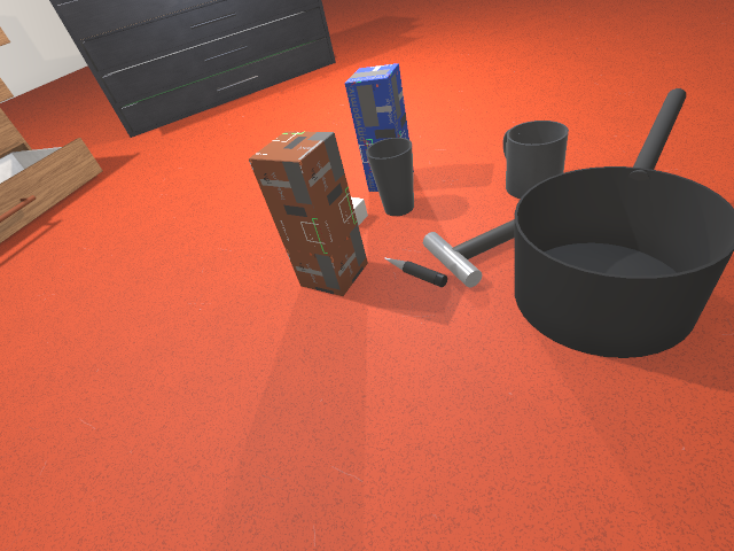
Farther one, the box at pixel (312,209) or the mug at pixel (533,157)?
The mug
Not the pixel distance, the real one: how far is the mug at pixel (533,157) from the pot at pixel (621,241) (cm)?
About 17.6 centimeters
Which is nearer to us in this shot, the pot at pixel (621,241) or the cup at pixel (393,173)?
The pot
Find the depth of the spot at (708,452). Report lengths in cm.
About 34.9 centimeters
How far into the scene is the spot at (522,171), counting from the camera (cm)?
About 64.7 centimeters
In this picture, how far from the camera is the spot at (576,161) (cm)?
About 73.3 centimeters
